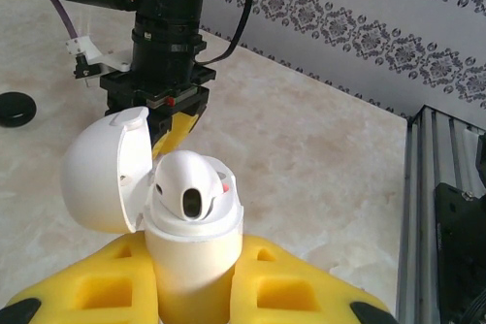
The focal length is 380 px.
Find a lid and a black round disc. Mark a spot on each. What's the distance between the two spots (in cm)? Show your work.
Lid: pixel (108, 161), depth ≈ 7.1 cm
Black round disc: pixel (14, 108), depth ≈ 42.0 cm
Gap across the image ≈ 18.2 cm
Depth gap = 42.0 - 7.1 = 34.9 cm
Straight-line distance = sqrt(gap across the image^2 + depth gap^2) = sqrt(18.2^2 + 34.9^2) = 39.4 cm
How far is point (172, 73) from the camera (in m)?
0.331
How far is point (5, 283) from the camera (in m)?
0.294
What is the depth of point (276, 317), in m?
0.058
